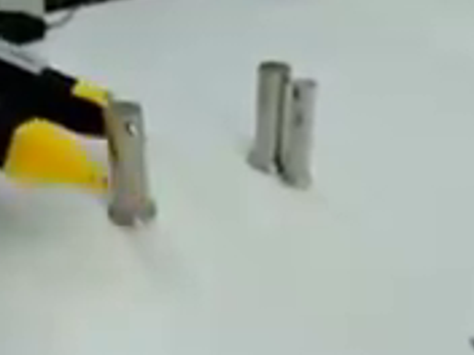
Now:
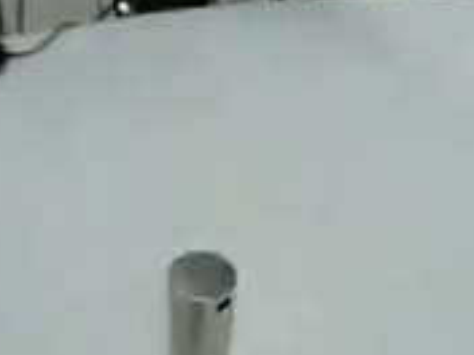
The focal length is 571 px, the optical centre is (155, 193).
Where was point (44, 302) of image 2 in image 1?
[154, 141]
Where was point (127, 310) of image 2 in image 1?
[208, 138]
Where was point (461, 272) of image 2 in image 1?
[395, 109]
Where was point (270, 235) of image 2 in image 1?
hidden
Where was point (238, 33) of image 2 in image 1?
[207, 4]
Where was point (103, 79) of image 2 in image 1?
[124, 36]
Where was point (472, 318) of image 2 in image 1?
[408, 126]
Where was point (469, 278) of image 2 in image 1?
[401, 110]
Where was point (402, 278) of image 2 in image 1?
[360, 112]
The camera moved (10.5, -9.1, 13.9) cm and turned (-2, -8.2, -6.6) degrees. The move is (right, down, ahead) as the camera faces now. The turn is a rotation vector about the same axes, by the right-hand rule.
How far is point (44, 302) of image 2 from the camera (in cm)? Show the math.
Match in image 1: (154, 141)
Lens distortion: small
Without the rotation = (154, 141) rotated by (2, 8.2, 6.6) degrees = (244, 125)
Parallax in x = 244 - 44 = 200 px
Pixels from centre = 244 - 155 = 89 px
Depth = (focal length * move right - pixels from centre * move ahead) / parallax = (571 * 10.5 - 89 * 13.9) / 200 = (5995.5 - 1237.1) / 200 = 4758.4 / 200 = 23.8 cm
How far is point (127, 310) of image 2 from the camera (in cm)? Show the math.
Match in image 1: (208, 138)
Lens distortion: small
Without the rotation = (208, 138) rotated by (2, 8.2, 6.6) degrees = (300, 128)
Parallax in y = 128 - 310 = -182 px
Pixels from centre = 128 - 193 = -65 px
Depth = (focal length * move down - pixels from centre * move ahead) / parallax = (571 * (-9.1) - (-65) * 13.9) / (-182) = (-5196.1 - (-903.5)) / (-182) = -4292.6 / (-182) = 23.6 cm
